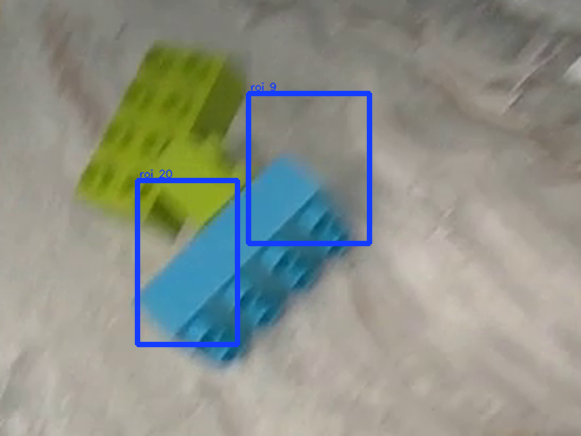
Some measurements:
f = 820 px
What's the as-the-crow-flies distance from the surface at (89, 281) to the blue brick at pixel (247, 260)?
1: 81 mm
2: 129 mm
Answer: 1
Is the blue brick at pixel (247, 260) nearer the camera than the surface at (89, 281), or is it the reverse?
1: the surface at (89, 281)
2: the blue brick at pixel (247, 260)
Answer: 2
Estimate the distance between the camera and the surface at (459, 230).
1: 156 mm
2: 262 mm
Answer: 2
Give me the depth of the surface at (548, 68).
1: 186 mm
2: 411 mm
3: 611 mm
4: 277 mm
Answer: 4
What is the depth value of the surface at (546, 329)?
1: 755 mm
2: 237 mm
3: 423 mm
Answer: 2
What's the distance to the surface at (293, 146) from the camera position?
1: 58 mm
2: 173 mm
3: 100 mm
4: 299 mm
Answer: 4
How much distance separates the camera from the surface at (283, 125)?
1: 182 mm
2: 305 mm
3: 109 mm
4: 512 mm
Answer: 2
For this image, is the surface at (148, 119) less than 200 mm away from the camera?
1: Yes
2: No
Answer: 2
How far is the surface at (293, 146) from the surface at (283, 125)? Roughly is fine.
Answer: 10 mm.
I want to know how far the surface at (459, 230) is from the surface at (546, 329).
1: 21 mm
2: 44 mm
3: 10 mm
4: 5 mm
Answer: 2
